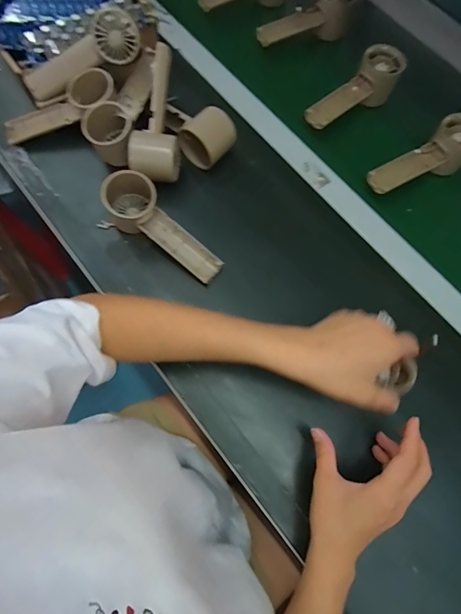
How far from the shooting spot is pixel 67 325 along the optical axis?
28.6cm

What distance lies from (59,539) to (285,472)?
0.258 metres

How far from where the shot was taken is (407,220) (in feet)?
1.742

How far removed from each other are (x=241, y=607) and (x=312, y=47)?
2.463 feet

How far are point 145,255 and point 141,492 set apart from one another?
0.910ft

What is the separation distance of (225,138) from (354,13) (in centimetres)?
32.6

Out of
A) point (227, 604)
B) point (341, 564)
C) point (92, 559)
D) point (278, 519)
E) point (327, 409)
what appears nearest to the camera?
point (92, 559)

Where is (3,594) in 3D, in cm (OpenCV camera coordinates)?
(-9.2, 11.6, 14.1)

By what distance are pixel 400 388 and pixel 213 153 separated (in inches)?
13.94

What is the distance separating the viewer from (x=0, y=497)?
6.46 inches

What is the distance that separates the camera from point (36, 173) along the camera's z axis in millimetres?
472

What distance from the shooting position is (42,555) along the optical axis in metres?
0.160

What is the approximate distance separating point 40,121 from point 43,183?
0.085 metres

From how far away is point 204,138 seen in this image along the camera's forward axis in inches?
17.71

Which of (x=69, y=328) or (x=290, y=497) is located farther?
(x=290, y=497)

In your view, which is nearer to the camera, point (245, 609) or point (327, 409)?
point (245, 609)

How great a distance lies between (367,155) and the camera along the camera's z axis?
0.552 meters

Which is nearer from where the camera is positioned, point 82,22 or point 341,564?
point 341,564

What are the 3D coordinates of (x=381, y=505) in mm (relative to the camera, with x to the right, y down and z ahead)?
(129, 169, 299)

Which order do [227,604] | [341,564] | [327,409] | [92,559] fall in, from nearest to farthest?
[92,559] < [227,604] < [341,564] < [327,409]

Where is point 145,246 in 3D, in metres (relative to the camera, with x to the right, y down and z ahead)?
(-0.105, -0.075, 0.438)

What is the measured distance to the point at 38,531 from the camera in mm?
166

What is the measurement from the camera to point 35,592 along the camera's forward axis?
0.488 feet
